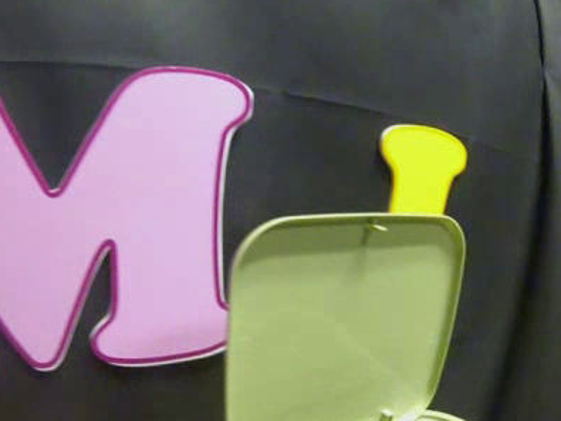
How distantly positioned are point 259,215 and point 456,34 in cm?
45.3

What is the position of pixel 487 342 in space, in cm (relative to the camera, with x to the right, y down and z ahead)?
(35.6, 23.9, 68.6)

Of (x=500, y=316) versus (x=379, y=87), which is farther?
(x=500, y=316)

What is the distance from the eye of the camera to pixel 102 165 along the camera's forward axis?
0.375 metres

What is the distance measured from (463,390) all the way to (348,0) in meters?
0.685

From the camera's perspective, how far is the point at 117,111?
1.240 ft

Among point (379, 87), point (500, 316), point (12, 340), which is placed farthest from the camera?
point (500, 316)

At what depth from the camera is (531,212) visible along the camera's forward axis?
0.739 metres

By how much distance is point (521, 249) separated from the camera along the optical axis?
724 millimetres

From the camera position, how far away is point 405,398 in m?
0.326

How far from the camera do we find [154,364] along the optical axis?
0.407 m

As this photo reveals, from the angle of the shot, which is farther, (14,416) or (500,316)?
(500,316)

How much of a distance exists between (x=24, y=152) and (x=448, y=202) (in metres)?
0.523

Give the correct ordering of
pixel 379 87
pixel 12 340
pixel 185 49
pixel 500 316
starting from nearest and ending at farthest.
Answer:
pixel 12 340, pixel 185 49, pixel 379 87, pixel 500 316

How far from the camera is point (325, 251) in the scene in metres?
0.286

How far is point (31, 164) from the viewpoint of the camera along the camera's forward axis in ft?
1.115

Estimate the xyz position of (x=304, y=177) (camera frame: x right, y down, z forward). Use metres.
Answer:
(0.025, -0.041, 0.482)

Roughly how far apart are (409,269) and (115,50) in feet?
1.072

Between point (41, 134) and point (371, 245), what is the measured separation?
0.925ft

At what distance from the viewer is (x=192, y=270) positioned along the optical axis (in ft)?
1.387

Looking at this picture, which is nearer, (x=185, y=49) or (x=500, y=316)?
(x=185, y=49)

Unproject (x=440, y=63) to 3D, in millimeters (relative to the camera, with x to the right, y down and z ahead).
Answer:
(224, -245, 592)

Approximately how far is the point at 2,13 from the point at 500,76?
706mm
